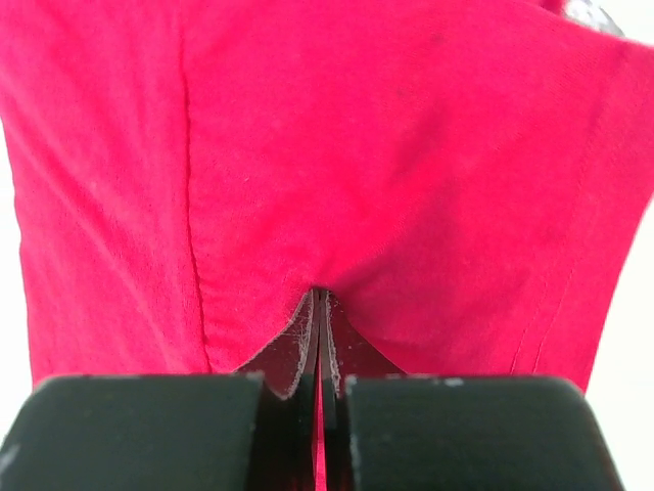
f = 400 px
Prompt: At what distance from the camera does the point at [27, 169] appear? (Unit: metres) Digits only.
Response: 0.167

Prompt: Give me the range from the camera to the point at [109, 15]. (Unit: metres) Digits only.
Response: 0.149

Prompt: depth of the point at [213, 272]
(Unit: metres) Digits only.
Response: 0.156

Prompt: If I'm looking through this camera, how far away is the point at [505, 337]? (Unit: metres) Digits only.
Response: 0.142

Prompt: Estimate depth: the point at [647, 190]. (Unit: metres) Digits only.
Response: 0.122

Prompt: Depth to the point at [225, 302], please. (Unit: metres) Digits only.
Response: 0.158

Prompt: Give the depth of the point at [32, 358] relative to the camera. (Unit: metres) Digits only.
Response: 0.196

